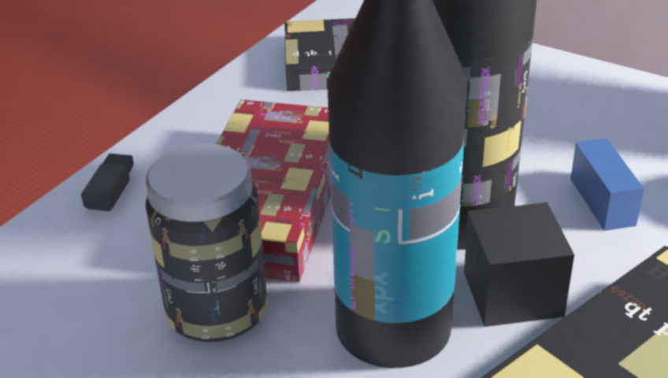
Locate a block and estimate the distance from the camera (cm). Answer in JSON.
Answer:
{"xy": [517, 264], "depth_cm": 61.0}

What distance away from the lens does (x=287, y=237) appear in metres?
0.66

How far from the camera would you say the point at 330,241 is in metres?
0.71

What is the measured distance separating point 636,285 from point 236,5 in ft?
6.79

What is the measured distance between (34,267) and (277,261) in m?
0.18

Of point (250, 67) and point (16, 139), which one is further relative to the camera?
point (16, 139)

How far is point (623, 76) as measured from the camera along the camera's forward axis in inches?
34.90

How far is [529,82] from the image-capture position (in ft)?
2.90

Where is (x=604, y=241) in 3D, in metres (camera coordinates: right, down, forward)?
(0.195, 0.038, 0.705)

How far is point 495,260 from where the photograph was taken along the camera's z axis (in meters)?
0.61

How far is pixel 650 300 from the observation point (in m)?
0.61

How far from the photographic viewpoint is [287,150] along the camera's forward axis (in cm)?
74.2

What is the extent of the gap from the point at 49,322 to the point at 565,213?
378 mm

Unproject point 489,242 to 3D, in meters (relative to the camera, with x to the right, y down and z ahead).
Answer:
(0.099, 0.034, 0.623)

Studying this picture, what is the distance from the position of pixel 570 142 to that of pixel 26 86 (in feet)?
5.66

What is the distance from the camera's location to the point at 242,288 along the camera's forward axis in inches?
24.04

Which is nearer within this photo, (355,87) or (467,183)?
(355,87)

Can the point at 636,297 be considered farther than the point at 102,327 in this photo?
No

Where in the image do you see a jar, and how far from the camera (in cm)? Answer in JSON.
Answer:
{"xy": [207, 242], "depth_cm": 57.8}
